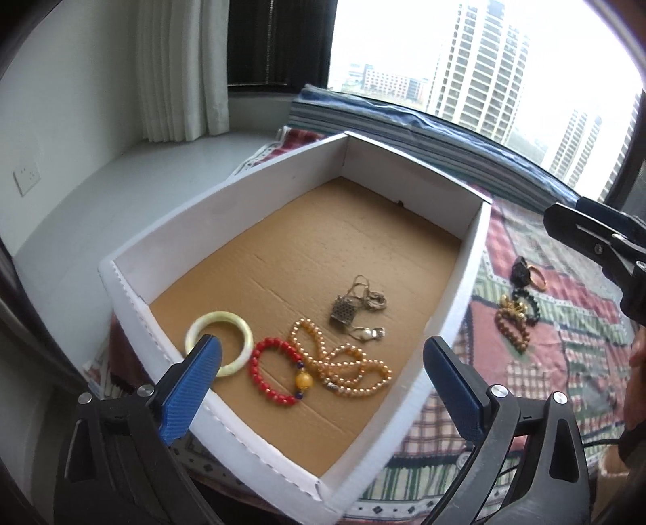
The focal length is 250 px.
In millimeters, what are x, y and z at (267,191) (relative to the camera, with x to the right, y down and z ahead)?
(-80, -115, 359)

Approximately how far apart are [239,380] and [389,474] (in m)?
0.18

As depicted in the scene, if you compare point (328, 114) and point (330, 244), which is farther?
point (328, 114)

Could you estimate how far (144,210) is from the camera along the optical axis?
40.4 cm

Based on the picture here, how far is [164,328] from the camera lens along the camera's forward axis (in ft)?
0.83

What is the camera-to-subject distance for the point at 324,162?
17.06 inches

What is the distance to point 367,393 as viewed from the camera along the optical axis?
0.750ft

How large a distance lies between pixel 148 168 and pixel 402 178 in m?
0.63

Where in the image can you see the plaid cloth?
(565, 323)

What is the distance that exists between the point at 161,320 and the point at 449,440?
0.36 m

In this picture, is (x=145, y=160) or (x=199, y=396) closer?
(x=199, y=396)

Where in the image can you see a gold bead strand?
(343, 364)

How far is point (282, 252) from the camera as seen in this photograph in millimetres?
350

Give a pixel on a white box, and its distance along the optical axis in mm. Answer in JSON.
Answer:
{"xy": [259, 182], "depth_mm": 331}

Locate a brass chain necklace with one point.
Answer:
(343,311)

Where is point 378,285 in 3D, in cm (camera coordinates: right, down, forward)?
(7.7, 2.4, 32.7)

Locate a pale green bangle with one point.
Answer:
(238, 323)

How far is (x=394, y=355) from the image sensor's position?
264 millimetres

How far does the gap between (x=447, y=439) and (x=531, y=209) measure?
2.411 feet

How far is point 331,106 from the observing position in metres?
0.58

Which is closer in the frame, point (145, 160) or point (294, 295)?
point (294, 295)

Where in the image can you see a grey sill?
(101, 194)

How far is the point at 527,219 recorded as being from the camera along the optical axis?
52.4 cm
